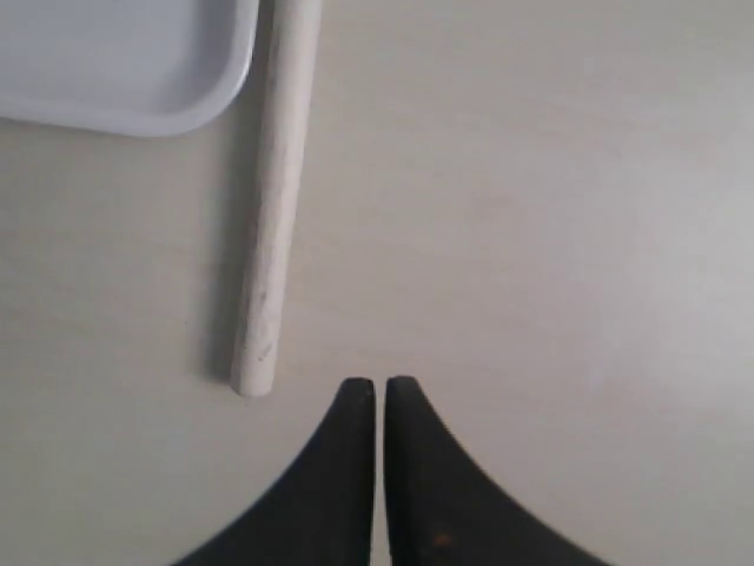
Needed: the hand-frame displacement taking the fingertips to the stick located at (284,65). In m, please.
left 0.030 / up 0.067 / forward 0.097
How far must the jaws travel forward to reach the level of the white tray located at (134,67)? In m, please. Leave out the unit.
0.093
From what the wrist cam shows, up or down to be dead-on the white tray?
up
How far sideways must you move the gripper to be aligned with the white tray? In m, please.
left 0.075
